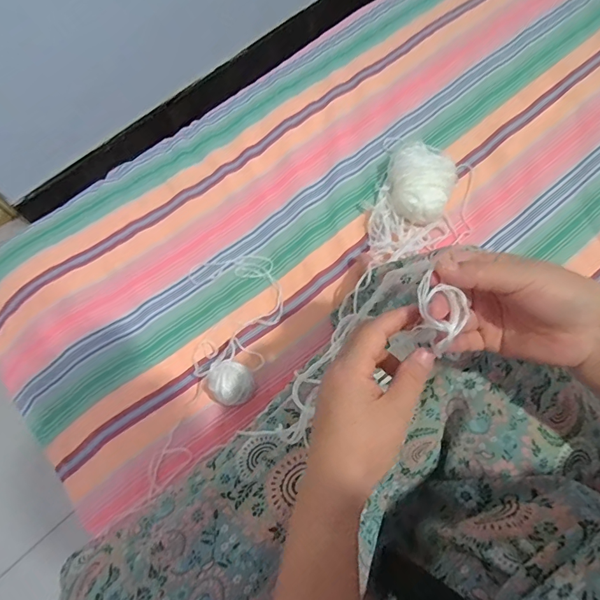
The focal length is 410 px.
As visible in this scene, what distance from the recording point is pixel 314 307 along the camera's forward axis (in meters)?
0.587

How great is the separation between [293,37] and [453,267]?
145.2cm

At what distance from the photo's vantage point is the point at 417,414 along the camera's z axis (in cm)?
39.5

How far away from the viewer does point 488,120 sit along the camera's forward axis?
0.722m

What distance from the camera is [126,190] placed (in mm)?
663

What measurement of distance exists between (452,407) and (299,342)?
0.230 m

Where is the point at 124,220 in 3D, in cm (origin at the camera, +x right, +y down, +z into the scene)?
(-27.2, -12.3, 64.2)

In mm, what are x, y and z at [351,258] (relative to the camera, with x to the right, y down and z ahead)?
(75, -60, 603)

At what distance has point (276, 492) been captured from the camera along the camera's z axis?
1.224 ft

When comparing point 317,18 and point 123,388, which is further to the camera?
point 317,18

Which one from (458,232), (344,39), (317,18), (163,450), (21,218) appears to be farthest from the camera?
(317,18)

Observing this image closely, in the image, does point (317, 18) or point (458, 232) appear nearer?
point (458, 232)

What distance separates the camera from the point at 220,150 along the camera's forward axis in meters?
0.691

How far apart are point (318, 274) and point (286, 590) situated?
15.68 inches

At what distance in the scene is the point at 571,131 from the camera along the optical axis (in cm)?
68.5

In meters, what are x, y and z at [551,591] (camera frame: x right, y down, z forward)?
(0.157, 0.183, 0.260)

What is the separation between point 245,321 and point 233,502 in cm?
23.9

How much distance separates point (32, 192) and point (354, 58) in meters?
0.921

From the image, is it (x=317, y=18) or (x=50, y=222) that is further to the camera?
(x=317, y=18)

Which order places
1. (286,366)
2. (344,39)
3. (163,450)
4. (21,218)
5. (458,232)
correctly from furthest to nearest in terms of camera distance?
(21,218)
(344,39)
(458,232)
(286,366)
(163,450)

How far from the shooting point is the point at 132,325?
0.567 metres

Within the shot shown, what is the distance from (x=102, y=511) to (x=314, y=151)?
588mm

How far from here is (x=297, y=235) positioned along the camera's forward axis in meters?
0.615
